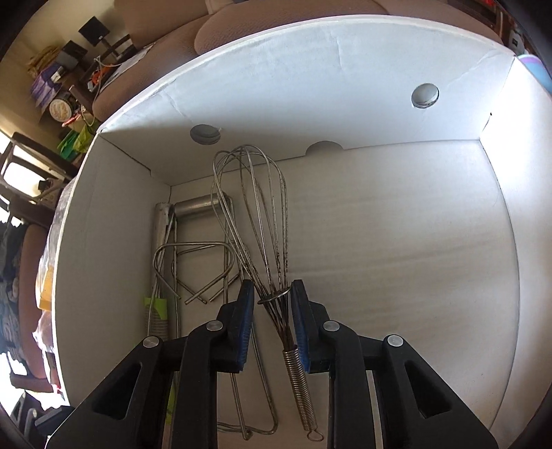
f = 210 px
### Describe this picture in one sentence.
A black gripper reaches into a white box that holds a metal whisk and some other wire utensils, with brown seating and clutter in the background.

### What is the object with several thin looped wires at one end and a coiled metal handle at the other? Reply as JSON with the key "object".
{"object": "whisk"}

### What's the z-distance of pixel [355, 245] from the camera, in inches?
5.1 inches

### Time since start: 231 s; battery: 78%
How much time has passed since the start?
231 s have passed since the start.

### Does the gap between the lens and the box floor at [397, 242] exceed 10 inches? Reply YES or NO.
NO

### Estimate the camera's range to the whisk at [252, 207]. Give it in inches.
6.3 inches

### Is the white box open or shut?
Open at the top

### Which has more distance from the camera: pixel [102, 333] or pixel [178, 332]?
Pixel [178, 332]

